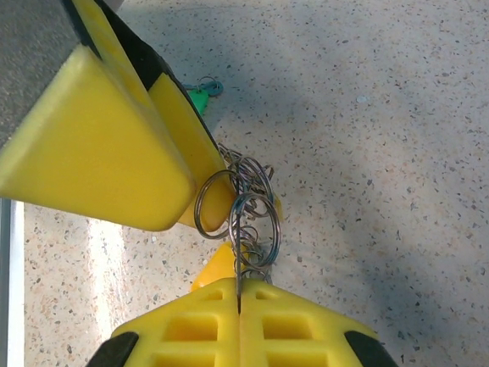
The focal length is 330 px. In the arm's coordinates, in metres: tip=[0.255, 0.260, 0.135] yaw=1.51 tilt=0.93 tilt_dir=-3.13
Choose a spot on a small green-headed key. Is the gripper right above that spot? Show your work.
Small green-headed key: pixel (202, 93)
Going straight down, the gripper lands at: (258, 320)
Error right in the picture ≈ -0.041 m
Error up in the picture ≈ 0.175 m
Picture right, in the arm's axes = (cos(yaw), sin(yaw)) = (cos(1.51), sin(1.51)) = (0.061, 0.998)
Picture up, in the arm's axes = (-sin(yaw), cos(yaw)) = (-0.998, 0.061)
Move = error right × picture right + error up × picture up = -0.041 × (0.061, 0.998) + 0.175 × (-0.998, 0.061) = (-0.177, -0.030) m
Target = tip + move = (0.255, 0.260) + (-0.177, -0.030) = (0.078, 0.230) m
Distance to move = √((-0.177)² + (-0.030)²) = 0.180 m
Lined up (within 0.02 m)? 0.180 ≥ 0.02, so no
